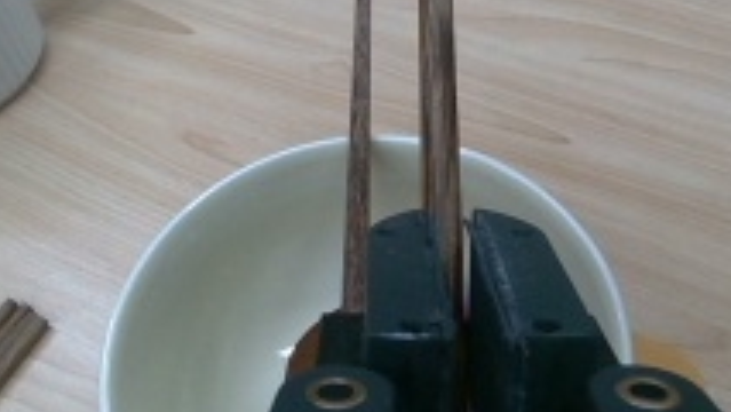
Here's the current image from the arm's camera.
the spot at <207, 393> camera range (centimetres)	20.6
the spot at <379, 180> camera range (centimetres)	21.0
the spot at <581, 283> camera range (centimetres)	17.9
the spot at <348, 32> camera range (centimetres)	33.7
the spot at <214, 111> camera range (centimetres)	31.3
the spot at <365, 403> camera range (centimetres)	6.9
